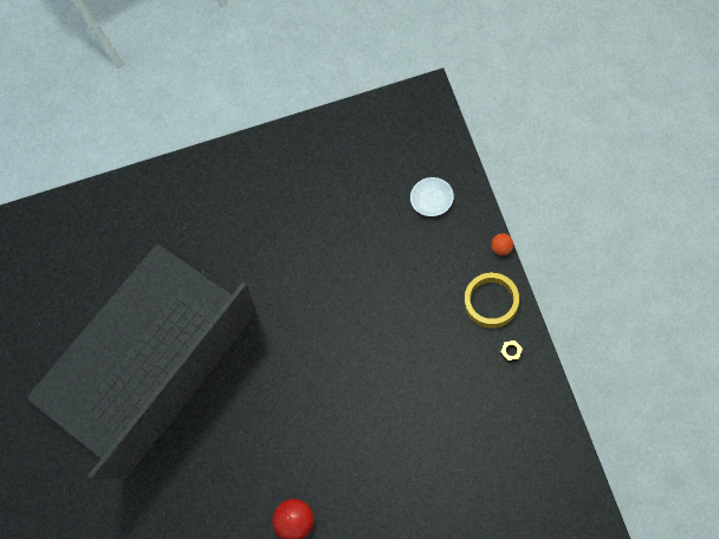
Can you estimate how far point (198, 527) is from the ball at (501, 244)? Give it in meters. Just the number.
0.70

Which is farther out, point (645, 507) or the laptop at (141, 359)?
point (645, 507)

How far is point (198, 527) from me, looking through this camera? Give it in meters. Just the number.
1.38

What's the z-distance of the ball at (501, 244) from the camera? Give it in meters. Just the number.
1.45

